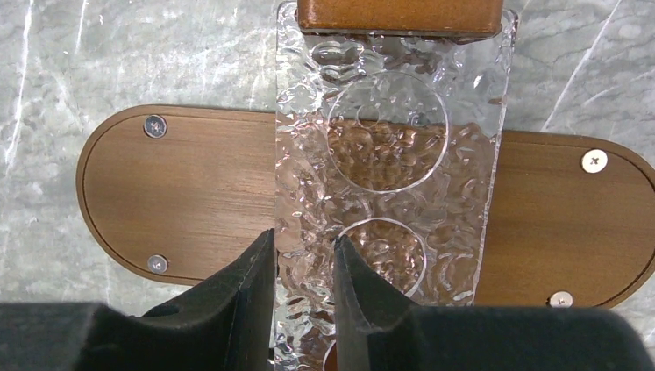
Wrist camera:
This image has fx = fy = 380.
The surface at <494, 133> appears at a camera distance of 12.9 centimeters.
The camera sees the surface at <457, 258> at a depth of 13.9 centimeters.
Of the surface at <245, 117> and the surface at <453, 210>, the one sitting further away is the surface at <245, 117>.
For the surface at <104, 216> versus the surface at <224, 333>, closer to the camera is the surface at <224, 333>.
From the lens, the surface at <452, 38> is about 11.9 centimeters away.
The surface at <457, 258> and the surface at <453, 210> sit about 1.8 centimeters from each other.
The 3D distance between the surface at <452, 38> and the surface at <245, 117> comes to 10.8 centimeters.
